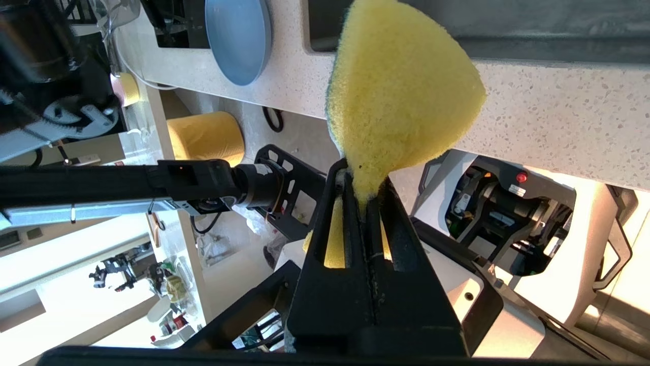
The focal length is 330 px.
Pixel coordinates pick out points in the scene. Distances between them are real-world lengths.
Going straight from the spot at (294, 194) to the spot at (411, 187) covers ninety-six centimetres.
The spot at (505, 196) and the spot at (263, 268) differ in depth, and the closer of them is the spot at (505, 196).
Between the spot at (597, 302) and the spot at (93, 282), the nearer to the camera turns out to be the spot at (597, 302).
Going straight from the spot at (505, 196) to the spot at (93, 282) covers five hundred fourteen centimetres.
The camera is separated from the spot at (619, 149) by twenty-nine centimetres.
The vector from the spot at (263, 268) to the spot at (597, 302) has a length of one hundred eighty-one centimetres.
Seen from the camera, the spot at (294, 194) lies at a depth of sixty-eight centimetres.
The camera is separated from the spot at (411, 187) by one hundred fifty-one centimetres.
